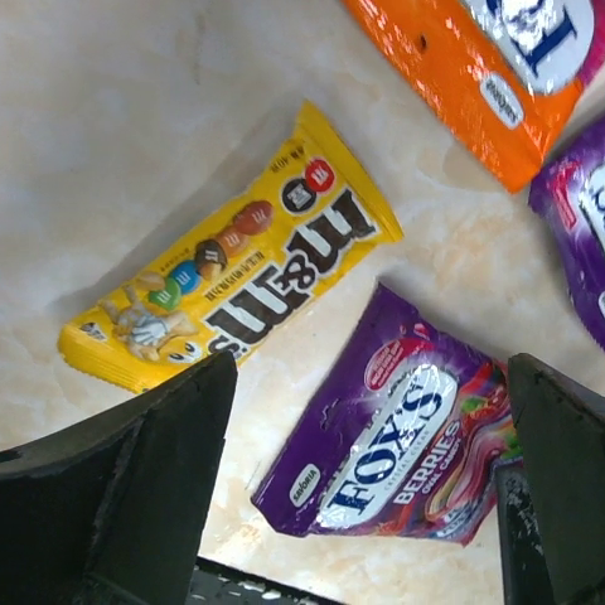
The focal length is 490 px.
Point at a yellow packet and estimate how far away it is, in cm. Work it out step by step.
Pixel: (284, 240)
Edge pixels: (121, 385), (359, 164)
Span in the image = √((359 - 121)² + (385 - 164)²) = 325 px
True span ≈ 12.3 cm
Distance from the camera = focal length · true span / span in the image = 490 · 12.3 / 325 = 18.5 cm
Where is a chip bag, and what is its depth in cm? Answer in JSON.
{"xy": [503, 68], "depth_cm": 17.9}
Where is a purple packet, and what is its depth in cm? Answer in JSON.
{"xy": [396, 448], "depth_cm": 24.3}
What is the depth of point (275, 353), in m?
0.220
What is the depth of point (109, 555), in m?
0.079
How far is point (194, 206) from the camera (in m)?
0.180
